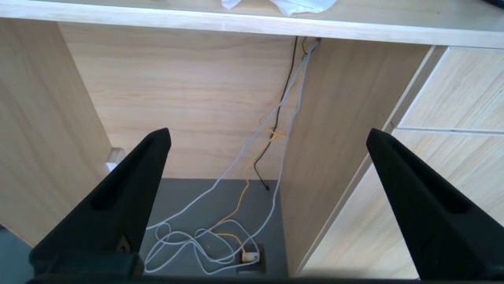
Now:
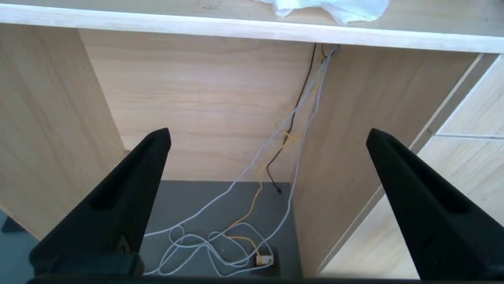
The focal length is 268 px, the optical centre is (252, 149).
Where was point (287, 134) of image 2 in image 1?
[272, 131]
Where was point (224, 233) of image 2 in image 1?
[211, 230]
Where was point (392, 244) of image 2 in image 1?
[369, 240]
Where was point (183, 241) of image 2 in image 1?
[170, 238]
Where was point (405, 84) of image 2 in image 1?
[373, 78]
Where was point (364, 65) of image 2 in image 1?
[340, 61]
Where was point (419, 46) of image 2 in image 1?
[365, 38]
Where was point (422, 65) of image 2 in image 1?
[387, 60]
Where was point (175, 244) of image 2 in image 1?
[161, 241]
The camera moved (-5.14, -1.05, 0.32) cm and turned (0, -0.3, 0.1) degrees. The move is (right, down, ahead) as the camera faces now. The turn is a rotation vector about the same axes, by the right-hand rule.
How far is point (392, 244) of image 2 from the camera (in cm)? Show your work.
In image 1: (369, 240)
Lens distortion: small
Without the rotation = (369, 240) rotated by (0, 0.3, -0.1) degrees = (371, 240)
Disparity in x = 371 - 392 = -21 px
Pixels from centre = 371 - 252 = 119 px
Depth = (focal length × move right - pixels from centre × move ahead) / disparity = (268 × (-5.14) - 119 × 0.32) / (-21) = (-1377.52 - 38.08) / (-21) = -1415.6 / (-21) = 67.4 cm
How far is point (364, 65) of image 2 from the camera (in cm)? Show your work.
In image 1: (340, 61)
Lens distortion: small
Without the rotation = (340, 61) rotated by (0, 0.3, -0.1) degrees = (341, 61)
Disparity in x = 341 - 364 = -23 px
Pixels from centre = 341 - 252 = 89 px
Depth = (focal length × move right - pixels from centre × move ahead) / disparity = (268 × (-5.14) - 89 × 0.32) / (-23) = (-1377.52 - 28.48) / (-23) = -1406 / (-23) = 61.1 cm
